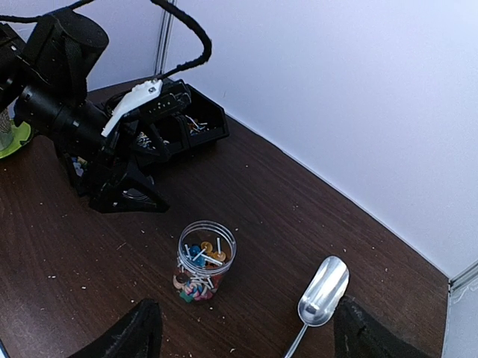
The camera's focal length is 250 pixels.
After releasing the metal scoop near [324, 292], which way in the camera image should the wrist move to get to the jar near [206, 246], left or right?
left

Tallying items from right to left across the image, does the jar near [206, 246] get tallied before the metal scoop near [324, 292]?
no

